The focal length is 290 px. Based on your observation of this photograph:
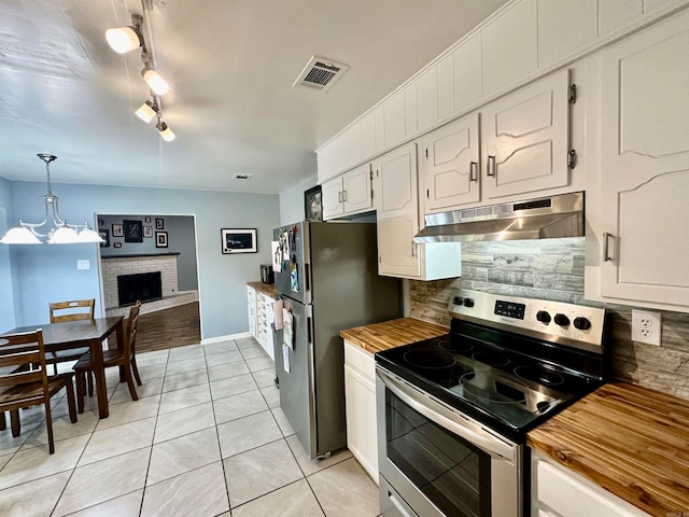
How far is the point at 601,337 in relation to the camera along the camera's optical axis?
117 cm

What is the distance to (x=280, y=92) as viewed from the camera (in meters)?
1.78

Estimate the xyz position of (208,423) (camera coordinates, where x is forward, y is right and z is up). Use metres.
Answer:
(2.52, -1.18, -1.44)

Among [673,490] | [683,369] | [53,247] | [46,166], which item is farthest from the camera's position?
[53,247]

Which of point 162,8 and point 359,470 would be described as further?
point 359,470

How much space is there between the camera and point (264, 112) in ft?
6.73

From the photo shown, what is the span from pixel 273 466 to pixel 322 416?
47cm

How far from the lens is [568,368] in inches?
49.8

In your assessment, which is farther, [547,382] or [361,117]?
[361,117]

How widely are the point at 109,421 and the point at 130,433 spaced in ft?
1.18

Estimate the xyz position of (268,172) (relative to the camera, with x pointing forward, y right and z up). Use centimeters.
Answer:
(373, -98, 110)

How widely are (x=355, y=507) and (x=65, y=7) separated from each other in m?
2.69

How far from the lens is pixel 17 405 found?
2.10 meters

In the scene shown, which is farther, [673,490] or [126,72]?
[126,72]

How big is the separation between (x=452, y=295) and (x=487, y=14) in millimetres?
1411

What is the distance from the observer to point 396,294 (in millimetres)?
2326

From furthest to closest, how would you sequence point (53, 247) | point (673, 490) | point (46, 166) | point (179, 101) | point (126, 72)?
point (53, 247)
point (46, 166)
point (179, 101)
point (126, 72)
point (673, 490)

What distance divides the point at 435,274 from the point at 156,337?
212 inches

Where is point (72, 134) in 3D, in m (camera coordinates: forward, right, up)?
(2.29, -2.14, 0.98)

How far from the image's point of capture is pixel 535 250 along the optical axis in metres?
1.45

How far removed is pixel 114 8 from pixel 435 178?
5.10 ft

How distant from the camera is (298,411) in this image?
2.17 m

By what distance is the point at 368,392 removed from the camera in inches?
69.4
